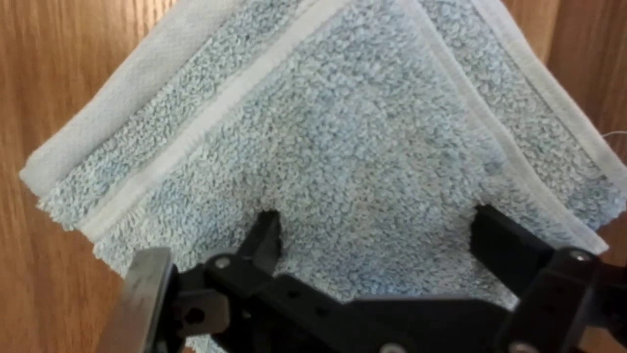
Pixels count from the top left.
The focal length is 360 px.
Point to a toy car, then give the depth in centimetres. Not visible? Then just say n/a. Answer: n/a
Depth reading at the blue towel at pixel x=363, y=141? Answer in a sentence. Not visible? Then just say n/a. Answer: From the look of it, the blue towel at pixel x=363, y=141 is 14.3 cm from the camera.
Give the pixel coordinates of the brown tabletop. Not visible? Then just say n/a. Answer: x=53, y=73
